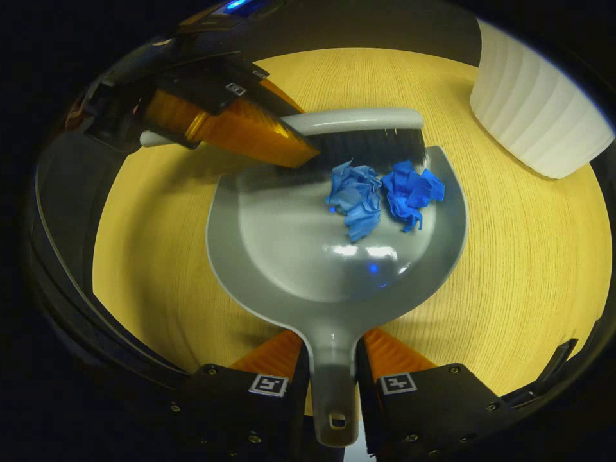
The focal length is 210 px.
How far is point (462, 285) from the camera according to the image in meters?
0.14

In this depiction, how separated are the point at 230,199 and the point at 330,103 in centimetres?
19.0

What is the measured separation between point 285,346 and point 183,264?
182 mm

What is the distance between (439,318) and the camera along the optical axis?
0.453 feet

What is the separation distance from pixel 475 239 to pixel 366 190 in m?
0.12

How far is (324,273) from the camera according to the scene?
0.17 meters

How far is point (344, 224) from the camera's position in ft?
0.55

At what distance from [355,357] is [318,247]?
4.07 inches

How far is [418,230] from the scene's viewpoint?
14.8 centimetres

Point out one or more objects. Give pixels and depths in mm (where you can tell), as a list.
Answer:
- wooden desktop (529,256)
- dustpan (317,250): 171 mm

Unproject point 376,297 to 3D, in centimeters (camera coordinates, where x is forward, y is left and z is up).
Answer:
(14.4, -5.2, -5.8)

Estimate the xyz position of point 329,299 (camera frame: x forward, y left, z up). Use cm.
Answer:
(15.8, -1.7, -6.3)

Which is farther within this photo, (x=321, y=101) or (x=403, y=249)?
(x=321, y=101)

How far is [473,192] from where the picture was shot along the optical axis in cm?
15.4

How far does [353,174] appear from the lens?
6.23 inches

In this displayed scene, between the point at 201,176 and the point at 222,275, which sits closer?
the point at 222,275

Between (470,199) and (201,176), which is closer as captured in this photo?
(470,199)

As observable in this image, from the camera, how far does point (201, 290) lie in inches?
7.95
